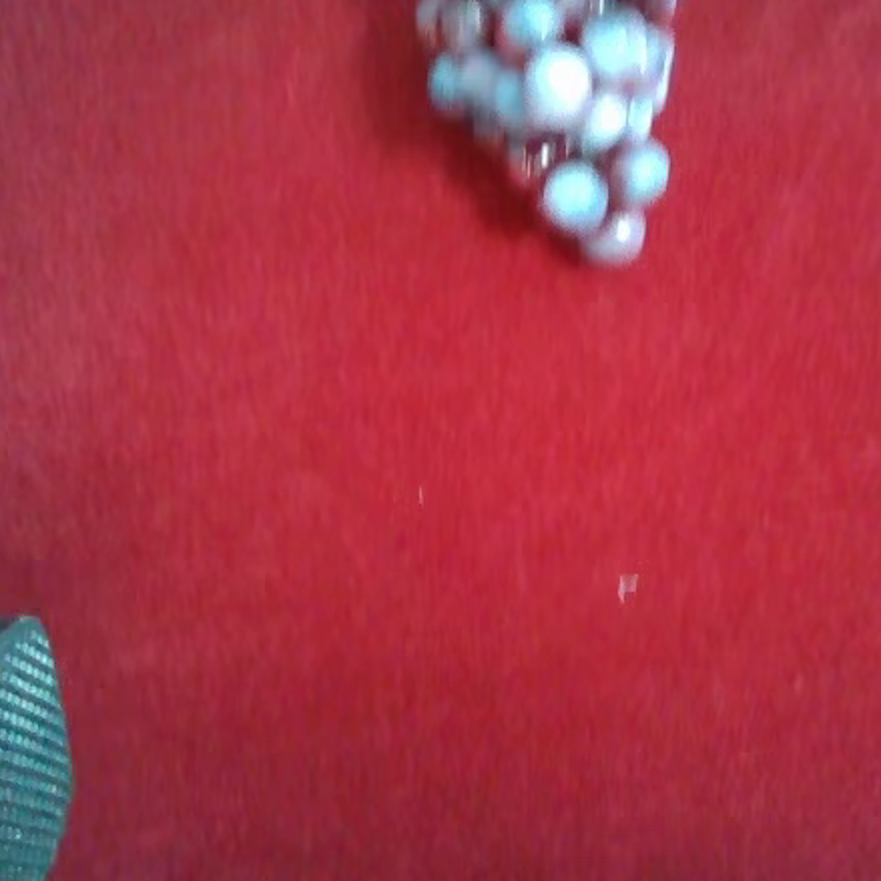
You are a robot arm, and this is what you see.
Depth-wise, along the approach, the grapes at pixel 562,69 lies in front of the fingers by 21.5 cm.
